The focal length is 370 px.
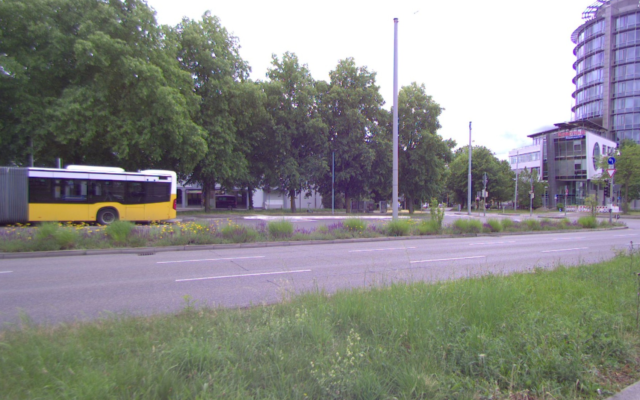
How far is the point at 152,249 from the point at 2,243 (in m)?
4.09

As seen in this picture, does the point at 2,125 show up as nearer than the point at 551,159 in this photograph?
Yes

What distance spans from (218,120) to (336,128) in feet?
40.5

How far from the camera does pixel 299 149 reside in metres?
37.2

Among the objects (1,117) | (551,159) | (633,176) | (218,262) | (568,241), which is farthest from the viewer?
(551,159)

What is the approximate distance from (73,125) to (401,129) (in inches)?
1168

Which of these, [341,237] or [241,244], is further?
[341,237]

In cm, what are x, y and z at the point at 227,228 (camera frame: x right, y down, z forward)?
(-364, 106, 1479)

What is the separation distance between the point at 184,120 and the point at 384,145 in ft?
65.2

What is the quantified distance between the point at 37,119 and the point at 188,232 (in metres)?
15.4

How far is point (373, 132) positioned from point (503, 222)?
1928cm

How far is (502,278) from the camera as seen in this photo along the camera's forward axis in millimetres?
5651

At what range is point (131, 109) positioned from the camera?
2328 centimetres

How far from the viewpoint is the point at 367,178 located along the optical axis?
38105 mm

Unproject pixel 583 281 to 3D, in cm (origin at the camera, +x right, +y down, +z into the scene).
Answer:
(429, 127, 584)

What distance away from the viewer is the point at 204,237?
14.0 meters

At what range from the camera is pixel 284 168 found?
33.9m

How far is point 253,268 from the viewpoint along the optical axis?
847cm

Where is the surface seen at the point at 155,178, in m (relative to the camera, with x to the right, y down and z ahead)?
(-9.23, -1.18, 21.23)

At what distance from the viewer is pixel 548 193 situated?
72.5 m

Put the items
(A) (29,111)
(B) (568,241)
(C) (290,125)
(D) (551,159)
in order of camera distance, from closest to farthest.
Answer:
(B) (568,241) → (A) (29,111) → (C) (290,125) → (D) (551,159)

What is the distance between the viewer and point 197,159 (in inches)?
1140

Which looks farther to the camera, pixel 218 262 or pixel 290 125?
pixel 290 125
